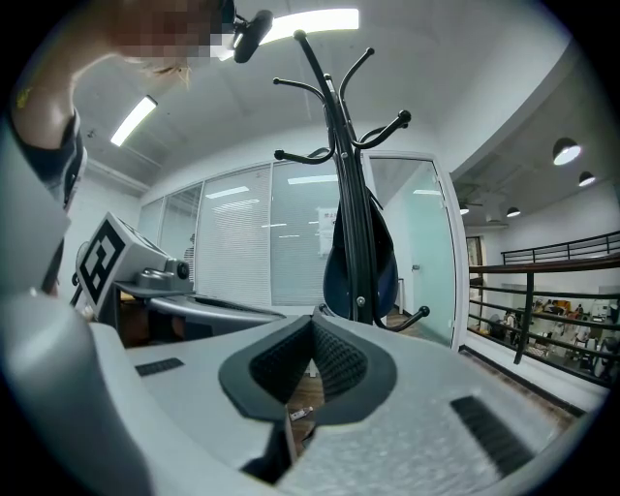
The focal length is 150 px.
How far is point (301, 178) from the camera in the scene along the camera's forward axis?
1532mm

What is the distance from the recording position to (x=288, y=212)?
1500 mm

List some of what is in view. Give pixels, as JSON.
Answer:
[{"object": "floor", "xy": [308, 393]}]

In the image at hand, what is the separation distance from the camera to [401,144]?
4.675 ft

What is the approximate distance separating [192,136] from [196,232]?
212.8cm

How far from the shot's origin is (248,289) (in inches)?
57.51

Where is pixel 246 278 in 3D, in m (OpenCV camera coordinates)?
(-0.706, 0.366, 1.479)

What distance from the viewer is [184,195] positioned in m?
1.896

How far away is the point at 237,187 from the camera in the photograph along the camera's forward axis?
1.649m

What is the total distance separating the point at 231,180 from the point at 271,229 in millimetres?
943

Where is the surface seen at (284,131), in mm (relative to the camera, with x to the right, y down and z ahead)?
(-372, -1531, 1663)

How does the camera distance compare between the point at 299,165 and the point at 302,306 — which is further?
the point at 299,165

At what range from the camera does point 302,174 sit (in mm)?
1536

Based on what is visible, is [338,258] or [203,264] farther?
[203,264]

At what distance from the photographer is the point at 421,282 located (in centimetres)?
185.5

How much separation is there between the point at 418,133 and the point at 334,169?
1.348m

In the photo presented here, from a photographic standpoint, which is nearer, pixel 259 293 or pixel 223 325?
pixel 223 325

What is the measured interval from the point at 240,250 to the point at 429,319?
2653 millimetres
